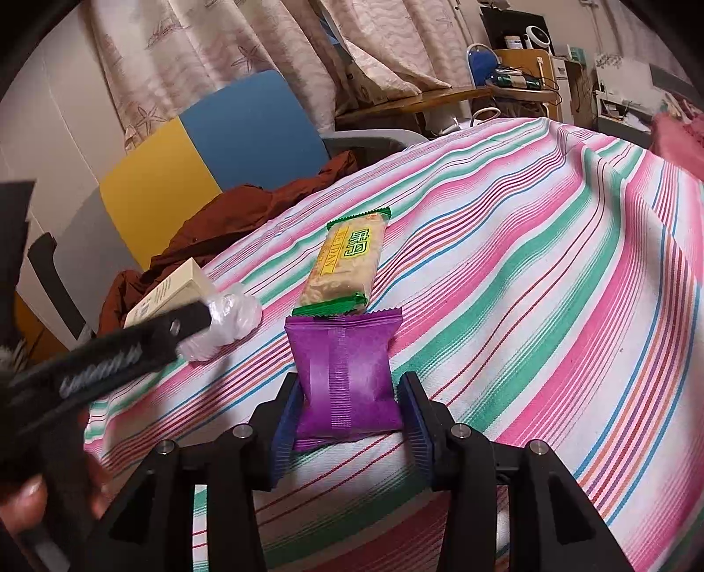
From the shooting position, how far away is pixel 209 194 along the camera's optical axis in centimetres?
71.4

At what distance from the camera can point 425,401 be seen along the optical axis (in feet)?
0.313

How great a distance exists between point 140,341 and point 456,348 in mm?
139

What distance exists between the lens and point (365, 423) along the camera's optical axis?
0.344 feet

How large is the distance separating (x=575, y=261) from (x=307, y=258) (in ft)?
0.697

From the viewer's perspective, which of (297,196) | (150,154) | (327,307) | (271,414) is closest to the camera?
(271,414)

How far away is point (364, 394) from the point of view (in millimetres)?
108

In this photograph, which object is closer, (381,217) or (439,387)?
(439,387)

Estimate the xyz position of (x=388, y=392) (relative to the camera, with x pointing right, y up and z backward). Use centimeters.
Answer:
(1.6, -3.6, -11.4)

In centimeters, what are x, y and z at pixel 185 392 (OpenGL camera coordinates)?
(-12.7, -6.5, -17.5)

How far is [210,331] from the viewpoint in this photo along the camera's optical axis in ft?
0.551

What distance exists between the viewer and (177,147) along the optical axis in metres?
0.615

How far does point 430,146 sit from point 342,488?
42.4 centimetres

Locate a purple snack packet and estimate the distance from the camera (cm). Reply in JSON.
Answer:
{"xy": [347, 374], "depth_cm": 11.2}

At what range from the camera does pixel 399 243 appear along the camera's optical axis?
0.653ft

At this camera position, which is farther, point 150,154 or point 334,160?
point 150,154

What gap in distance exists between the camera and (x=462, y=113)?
0.799 m

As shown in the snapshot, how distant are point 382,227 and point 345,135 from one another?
0.662 meters
